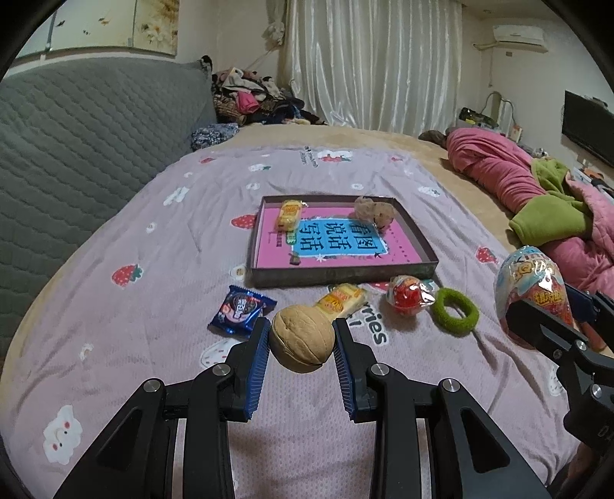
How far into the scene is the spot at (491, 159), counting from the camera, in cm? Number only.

65.5

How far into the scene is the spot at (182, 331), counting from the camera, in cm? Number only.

26.9

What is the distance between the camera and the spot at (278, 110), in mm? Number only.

1633

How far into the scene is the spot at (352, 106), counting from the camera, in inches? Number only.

84.0

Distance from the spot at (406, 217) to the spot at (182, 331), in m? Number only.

0.461

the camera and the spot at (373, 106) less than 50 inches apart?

No

